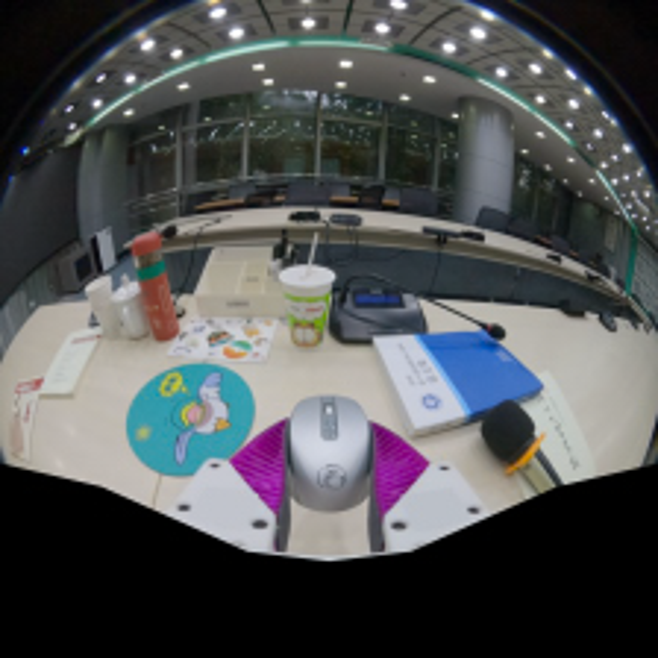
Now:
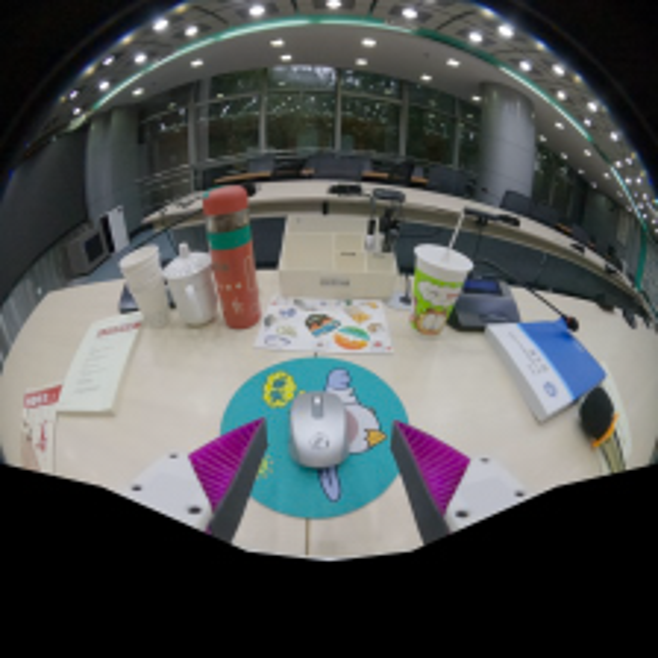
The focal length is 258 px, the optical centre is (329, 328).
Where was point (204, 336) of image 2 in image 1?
[138, 346]
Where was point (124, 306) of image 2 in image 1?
[92, 322]
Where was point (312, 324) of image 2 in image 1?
[212, 338]
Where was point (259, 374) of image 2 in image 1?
[162, 373]
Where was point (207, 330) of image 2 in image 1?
[141, 341]
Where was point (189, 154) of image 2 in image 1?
[176, 178]
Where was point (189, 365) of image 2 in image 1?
[123, 366]
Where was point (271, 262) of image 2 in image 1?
hidden
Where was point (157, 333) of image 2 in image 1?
[110, 343]
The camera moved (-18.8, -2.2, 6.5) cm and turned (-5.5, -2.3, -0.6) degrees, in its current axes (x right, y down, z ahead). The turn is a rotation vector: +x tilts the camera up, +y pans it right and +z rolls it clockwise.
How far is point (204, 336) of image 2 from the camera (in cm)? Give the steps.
Match in image 1: (138, 346)
Lens distortion: too large to triangulate
Depth ≈ 39.7 cm
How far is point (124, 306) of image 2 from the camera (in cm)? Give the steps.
Match in image 1: (92, 322)
Lens distortion: too large to triangulate
Depth ≈ 43.5 cm
